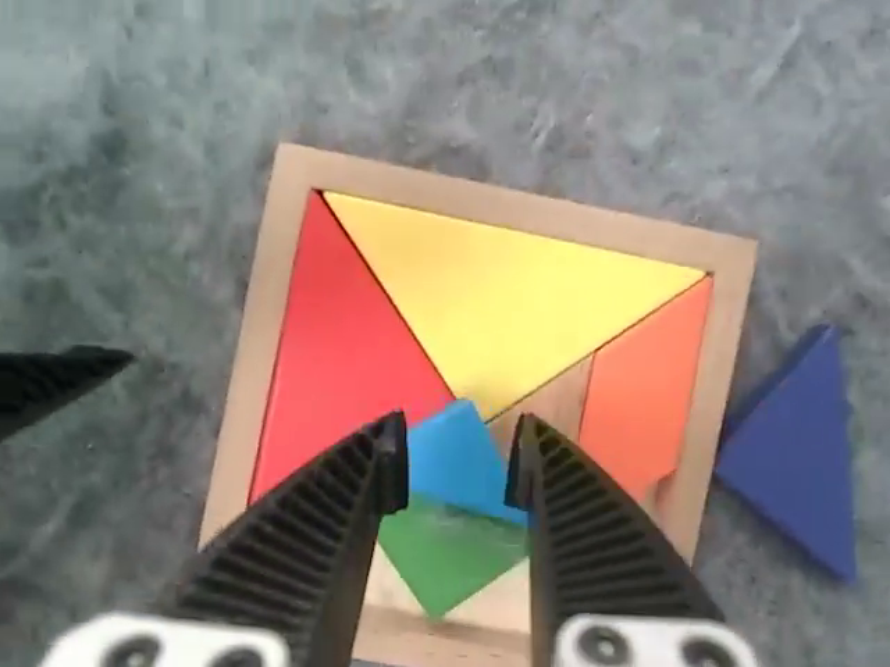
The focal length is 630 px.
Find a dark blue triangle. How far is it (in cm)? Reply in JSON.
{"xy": [793, 445], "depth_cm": 15.8}
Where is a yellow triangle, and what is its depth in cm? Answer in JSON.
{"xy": [515, 298], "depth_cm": 15.9}
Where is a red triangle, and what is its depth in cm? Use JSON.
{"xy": [335, 361], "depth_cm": 16.0}
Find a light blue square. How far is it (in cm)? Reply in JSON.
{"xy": [466, 466], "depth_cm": 15.5}
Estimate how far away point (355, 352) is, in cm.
16.0
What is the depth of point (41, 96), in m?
0.162
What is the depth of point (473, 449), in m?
0.154
